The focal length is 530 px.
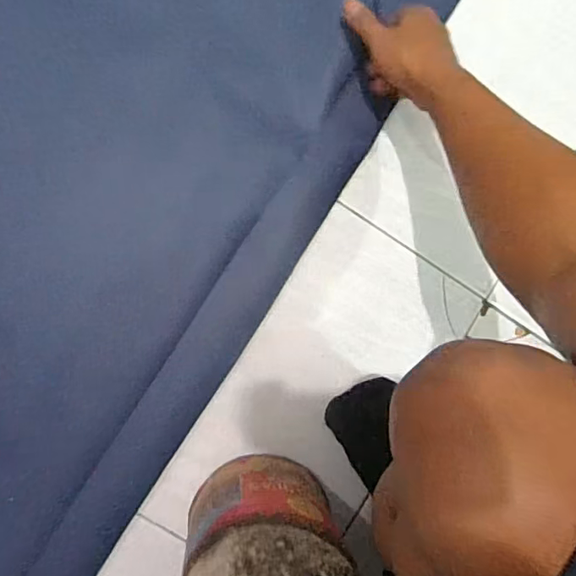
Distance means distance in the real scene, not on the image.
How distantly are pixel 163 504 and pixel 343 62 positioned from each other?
51.1 cm

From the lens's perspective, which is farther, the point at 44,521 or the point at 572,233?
the point at 44,521

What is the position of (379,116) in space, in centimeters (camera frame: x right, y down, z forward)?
(10.0, -18.8, 59.9)

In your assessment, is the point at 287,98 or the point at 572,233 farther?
the point at 287,98

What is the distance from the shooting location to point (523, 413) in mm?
211

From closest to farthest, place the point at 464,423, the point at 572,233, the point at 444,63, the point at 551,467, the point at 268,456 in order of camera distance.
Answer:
the point at 551,467 < the point at 464,423 < the point at 572,233 < the point at 444,63 < the point at 268,456

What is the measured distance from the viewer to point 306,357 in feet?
1.875

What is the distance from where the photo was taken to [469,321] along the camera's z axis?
0.602 m

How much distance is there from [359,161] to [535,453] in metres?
0.450

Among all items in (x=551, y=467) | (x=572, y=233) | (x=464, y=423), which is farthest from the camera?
(x=572, y=233)

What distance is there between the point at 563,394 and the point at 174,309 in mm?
431

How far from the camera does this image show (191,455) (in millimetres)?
555

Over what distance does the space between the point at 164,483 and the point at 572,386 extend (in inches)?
17.68

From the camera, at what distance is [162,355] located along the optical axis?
573 millimetres

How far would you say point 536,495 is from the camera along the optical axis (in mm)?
194

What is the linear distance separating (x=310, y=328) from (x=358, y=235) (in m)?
0.116

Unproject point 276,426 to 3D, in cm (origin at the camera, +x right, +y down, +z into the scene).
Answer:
(-1.3, 14.9, 56.0)

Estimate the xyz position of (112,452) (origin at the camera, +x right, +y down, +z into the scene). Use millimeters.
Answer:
(-188, 177, 553)

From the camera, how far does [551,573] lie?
7.37 inches

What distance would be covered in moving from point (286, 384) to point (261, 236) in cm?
16.4

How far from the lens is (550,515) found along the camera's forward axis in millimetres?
191

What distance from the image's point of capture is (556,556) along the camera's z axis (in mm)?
188

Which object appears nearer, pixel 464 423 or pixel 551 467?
pixel 551 467
